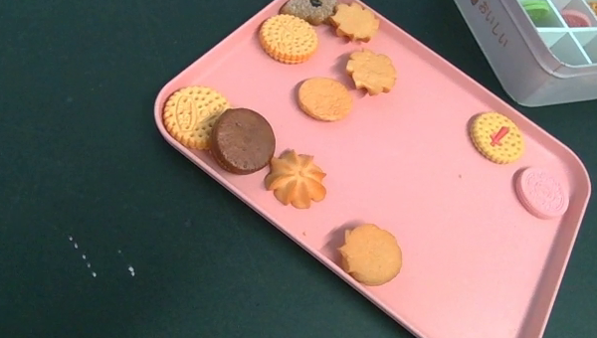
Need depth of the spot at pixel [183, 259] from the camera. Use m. 0.265
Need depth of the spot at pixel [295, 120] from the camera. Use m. 0.326
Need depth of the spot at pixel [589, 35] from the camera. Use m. 0.394
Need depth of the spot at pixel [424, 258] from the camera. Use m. 0.299
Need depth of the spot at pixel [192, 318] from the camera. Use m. 0.251
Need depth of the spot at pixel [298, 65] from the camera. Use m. 0.351
